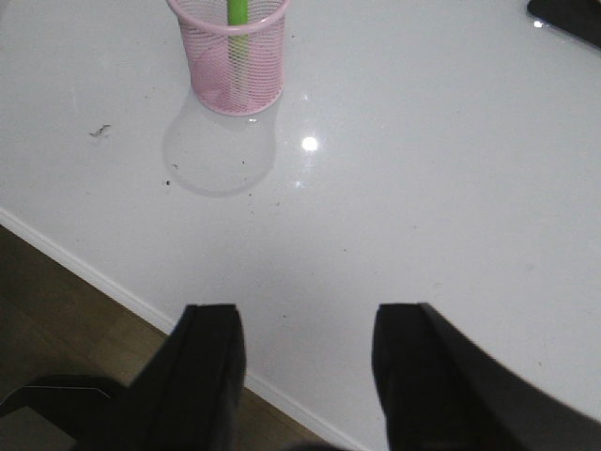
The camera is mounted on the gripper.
Input: Along the camera's viewing axis, how much farther is the spot at (x=349, y=314) than the spot at (x=425, y=406) in mm?
Output: 249 millimeters
Input: If you measured from the camera, would the spot at (x=75, y=329) or the spot at (x=597, y=165) be closer?
Output: the spot at (x=597, y=165)
Input: The spot at (x=200, y=177) from the spot at (x=470, y=278), distance in mm?
Output: 222 millimeters
